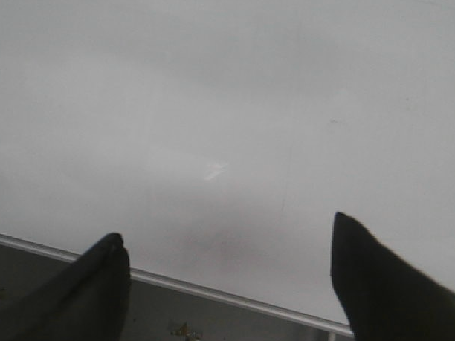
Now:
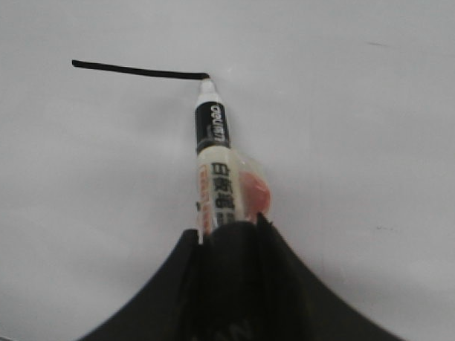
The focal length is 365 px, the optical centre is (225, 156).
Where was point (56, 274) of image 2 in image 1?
[83, 163]
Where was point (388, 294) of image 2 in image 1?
[340, 178]
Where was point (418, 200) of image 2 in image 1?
[368, 102]
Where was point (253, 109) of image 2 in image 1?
[268, 28]
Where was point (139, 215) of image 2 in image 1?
[166, 110]
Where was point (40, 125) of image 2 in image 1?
[101, 28]
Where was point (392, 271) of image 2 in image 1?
[345, 159]
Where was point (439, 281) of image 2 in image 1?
[375, 166]
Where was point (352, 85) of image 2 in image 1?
[336, 15]
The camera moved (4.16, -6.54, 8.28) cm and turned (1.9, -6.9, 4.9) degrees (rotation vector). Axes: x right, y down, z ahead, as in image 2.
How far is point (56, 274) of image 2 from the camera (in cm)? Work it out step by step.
Same point in image 1: (83, 163)
Lens distortion: small
With the camera's turn undone = (83, 163) rotated by (-1.9, 6.9, -4.9) degrees = (133, 184)
Shift in y = 184 - 274 = -90 px
Pixels from centre = 184 - 156 = 28 px
Depth = (focal length * move down - pixels from centre * move ahead) / shift = (365 * (-6.54) - 28 * 8.28) / (-90) = (-2387.1 - 231.84) / (-90) = -2618.94 / (-90) = 29.1 cm
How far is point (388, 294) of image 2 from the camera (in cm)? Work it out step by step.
Same point in image 1: (340, 178)
Lens distortion: small
With the camera's turn undone = (340, 178) rotated by (-1.9, 6.9, -4.9) degrees = (393, 179)
Shift in y = 179 - 294 = -115 px
Pixels from centre = 179 - 156 = 23 px
Depth = (focal length * move down - pixels from centre * move ahead) / shift = (365 * (-6.54) - 23 * 8.28) / (-115) = (-2387.1 - 190.44) / (-115) = -2577.54 / (-115) = 22.4 cm
